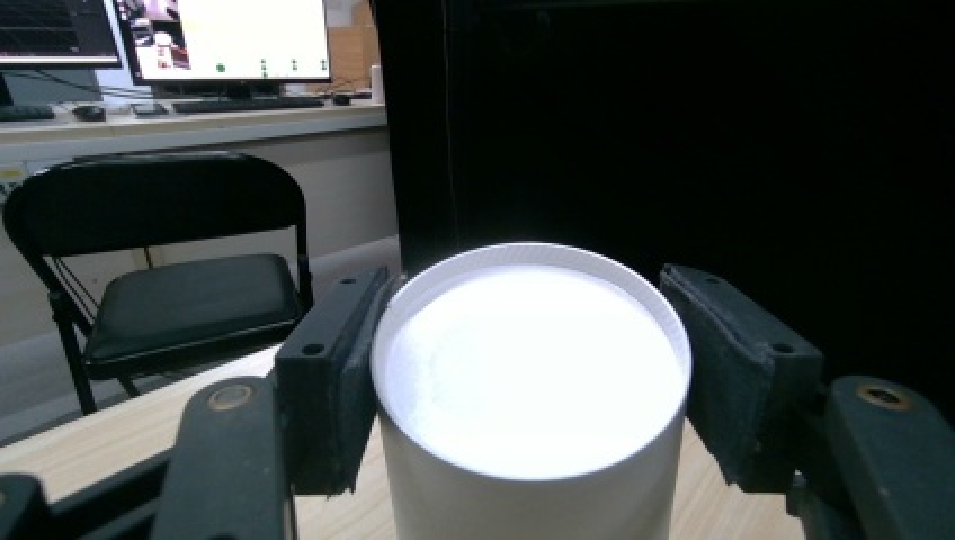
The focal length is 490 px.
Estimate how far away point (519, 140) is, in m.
1.43
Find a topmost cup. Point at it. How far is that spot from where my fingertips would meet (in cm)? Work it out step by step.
Where the fingertips would meet: pixel (519, 302), depth ≈ 11.4 cm
Topmost cup: pixel (530, 338), depth ≈ 9.1 cm
Forward = object depth − fingertip depth = 9.1 − 11.4 = -2.3 cm
Right of the fingertips ≈ 0.0 cm
Down from the fingertips ≈ 0.5 cm
Distance = √(forward² + right² + down²) = √((-2.3)² + 0.0² + 0.5²) = 2.4 cm
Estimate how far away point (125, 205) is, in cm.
80.6
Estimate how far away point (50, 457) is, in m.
0.36
